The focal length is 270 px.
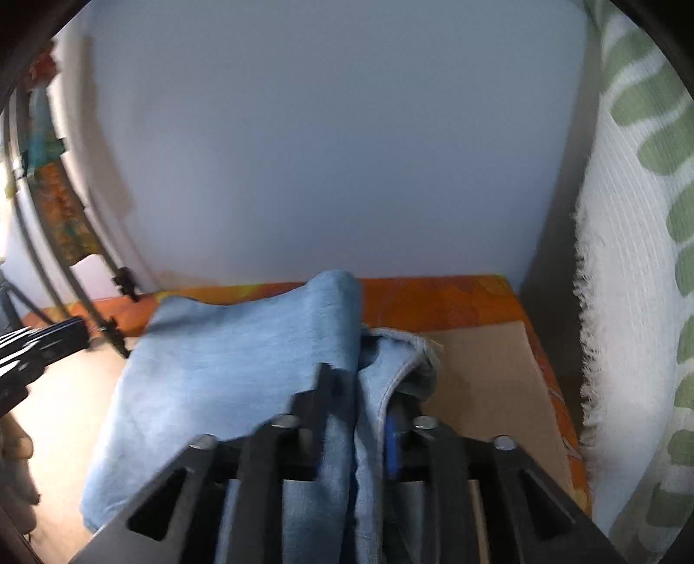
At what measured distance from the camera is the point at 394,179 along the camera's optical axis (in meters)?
0.195

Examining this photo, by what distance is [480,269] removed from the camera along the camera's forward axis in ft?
0.861

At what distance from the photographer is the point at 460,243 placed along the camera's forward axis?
0.783ft

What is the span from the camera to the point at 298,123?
6.30 inches

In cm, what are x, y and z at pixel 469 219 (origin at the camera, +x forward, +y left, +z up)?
(21.7, -11.1, 7.1)

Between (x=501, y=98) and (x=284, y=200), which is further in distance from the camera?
(x=284, y=200)

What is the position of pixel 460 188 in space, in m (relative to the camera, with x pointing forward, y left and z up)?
(0.195, -0.094, 0.091)

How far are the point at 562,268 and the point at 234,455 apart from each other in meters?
0.298

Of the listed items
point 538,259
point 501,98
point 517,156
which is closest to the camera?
point 501,98

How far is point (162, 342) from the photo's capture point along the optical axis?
192mm

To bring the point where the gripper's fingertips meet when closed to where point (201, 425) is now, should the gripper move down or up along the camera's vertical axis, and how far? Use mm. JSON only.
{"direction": "down", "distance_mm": 46}

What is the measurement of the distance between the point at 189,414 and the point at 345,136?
0.224 metres

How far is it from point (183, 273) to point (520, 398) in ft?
1.202

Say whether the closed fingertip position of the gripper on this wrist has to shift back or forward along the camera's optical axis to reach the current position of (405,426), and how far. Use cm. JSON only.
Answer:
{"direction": "back", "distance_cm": 5.5}

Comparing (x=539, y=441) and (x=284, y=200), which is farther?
(x=284, y=200)

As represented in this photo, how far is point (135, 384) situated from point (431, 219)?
29.8 centimetres

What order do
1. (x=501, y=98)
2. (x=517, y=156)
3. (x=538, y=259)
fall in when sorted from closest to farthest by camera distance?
1. (x=501, y=98)
2. (x=517, y=156)
3. (x=538, y=259)

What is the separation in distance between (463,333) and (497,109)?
0.619ft

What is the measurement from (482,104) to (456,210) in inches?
3.89

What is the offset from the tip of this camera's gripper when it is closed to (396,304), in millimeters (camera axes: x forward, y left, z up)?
(125, -46, 30)

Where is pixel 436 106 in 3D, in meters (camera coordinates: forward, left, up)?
(0.145, -0.063, 0.135)

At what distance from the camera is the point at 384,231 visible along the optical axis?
0.768 ft

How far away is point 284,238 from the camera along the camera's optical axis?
0.242m

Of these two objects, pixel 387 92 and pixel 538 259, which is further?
pixel 538 259

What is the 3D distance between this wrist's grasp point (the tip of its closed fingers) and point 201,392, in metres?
0.109

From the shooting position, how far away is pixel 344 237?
0.241 m

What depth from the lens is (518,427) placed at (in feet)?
0.496
